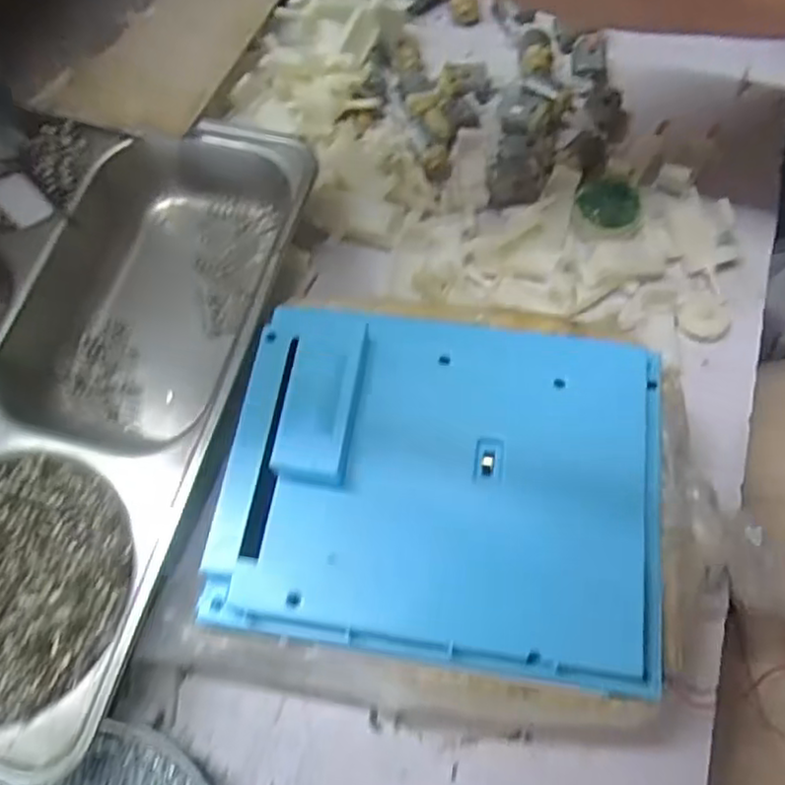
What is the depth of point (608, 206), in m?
0.340
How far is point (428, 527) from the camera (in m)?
0.243
